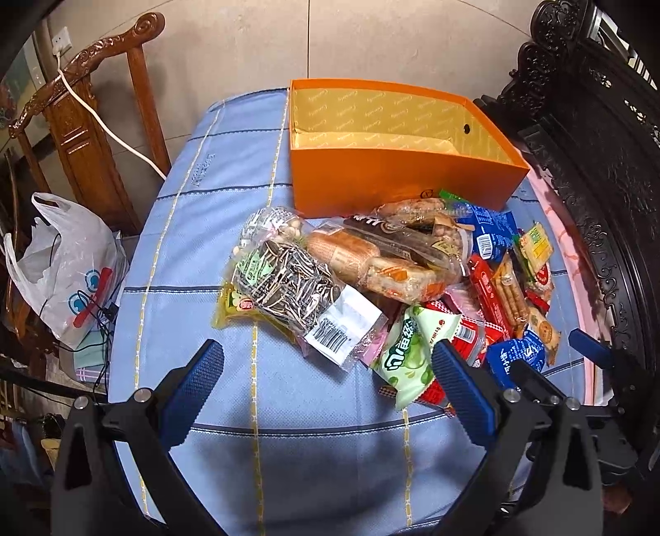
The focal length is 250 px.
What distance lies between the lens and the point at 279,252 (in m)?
0.212

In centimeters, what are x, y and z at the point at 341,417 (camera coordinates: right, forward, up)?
(1.4, 22.3, -14.1)

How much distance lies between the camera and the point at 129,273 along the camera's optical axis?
275 mm

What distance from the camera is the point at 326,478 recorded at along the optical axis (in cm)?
19.2

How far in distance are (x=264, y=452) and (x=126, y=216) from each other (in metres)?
0.616

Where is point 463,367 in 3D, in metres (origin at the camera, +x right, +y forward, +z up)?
(0.053, 0.084, -0.036)

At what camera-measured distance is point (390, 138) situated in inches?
16.28

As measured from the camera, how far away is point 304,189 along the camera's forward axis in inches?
10.67

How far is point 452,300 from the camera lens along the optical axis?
247 millimetres

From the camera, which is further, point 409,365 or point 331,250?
point 331,250

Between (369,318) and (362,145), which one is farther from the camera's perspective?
(362,145)

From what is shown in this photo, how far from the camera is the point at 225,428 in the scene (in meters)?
0.210

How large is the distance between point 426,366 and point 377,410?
9.2cm

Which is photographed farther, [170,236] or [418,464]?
[170,236]

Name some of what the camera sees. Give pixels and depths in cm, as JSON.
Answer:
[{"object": "orange box", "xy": [396, 182], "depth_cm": 27.1}, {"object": "blue tablecloth", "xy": [215, 231], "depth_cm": 30.6}, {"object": "sunflower seed bag", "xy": [285, 285], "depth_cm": 20.1}]

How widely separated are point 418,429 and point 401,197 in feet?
0.880

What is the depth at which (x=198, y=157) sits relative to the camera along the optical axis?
375mm

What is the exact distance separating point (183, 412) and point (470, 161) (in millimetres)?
334
